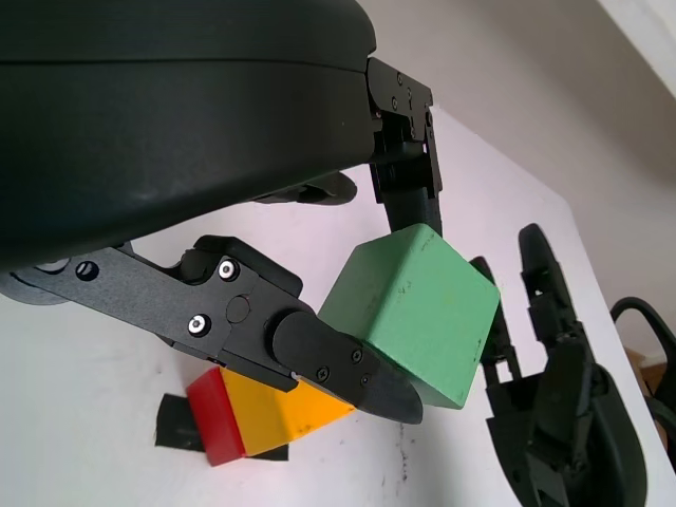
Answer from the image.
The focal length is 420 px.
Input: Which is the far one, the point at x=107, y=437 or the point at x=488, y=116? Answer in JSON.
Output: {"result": "point at x=488, y=116"}
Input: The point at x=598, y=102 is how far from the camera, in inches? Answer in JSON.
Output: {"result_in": 23.6}
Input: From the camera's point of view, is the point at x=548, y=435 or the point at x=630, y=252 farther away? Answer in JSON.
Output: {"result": "point at x=630, y=252"}
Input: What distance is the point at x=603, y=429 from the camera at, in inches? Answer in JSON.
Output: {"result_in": 8.7}
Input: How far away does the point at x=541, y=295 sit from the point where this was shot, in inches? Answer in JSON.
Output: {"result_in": 11.8}
